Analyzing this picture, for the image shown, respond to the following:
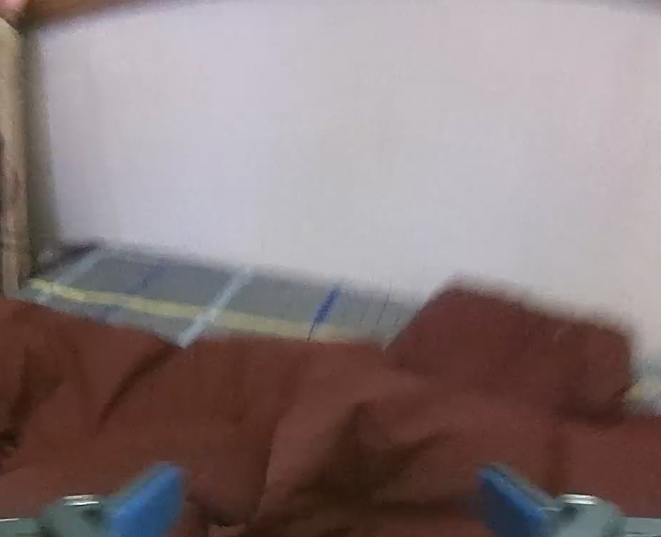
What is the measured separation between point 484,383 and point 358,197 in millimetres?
258

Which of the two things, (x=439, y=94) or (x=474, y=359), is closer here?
(x=474, y=359)

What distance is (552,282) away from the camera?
0.479 meters

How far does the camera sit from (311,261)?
0.584 m

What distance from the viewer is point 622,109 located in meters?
0.403

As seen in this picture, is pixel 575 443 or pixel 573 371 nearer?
pixel 575 443

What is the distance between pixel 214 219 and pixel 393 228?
220mm

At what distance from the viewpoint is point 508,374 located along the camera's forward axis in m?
0.335

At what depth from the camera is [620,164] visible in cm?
41.9

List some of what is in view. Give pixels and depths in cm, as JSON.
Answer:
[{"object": "maroon garment", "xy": [209, 410], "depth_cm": 32.1}, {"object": "checked bed", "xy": [223, 300], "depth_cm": 50.7}]

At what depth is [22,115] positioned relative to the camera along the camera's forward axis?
70.1cm

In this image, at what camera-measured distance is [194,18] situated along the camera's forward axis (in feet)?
1.766

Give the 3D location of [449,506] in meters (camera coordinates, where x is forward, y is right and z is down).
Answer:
(0.205, 0.051, 0.100)

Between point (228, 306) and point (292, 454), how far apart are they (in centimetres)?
31.2

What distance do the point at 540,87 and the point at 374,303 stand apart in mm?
254

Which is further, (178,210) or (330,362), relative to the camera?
(178,210)

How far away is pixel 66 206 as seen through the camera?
0.728 m

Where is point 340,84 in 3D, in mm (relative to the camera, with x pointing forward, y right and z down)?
(502, 10, -182)
